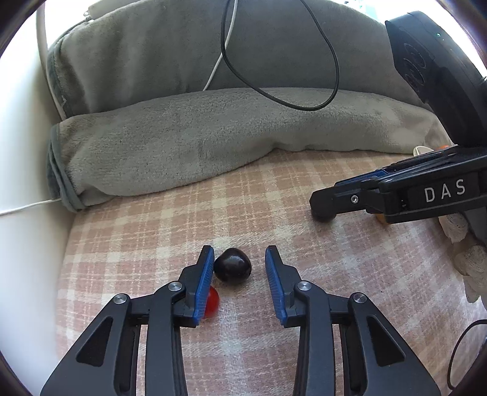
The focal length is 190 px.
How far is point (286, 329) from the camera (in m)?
0.099
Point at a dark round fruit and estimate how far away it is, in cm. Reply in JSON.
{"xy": [232, 267], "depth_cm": 11.4}
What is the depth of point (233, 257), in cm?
11.7
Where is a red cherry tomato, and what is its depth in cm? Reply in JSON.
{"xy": [213, 298], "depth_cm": 10.2}
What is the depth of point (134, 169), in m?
0.157
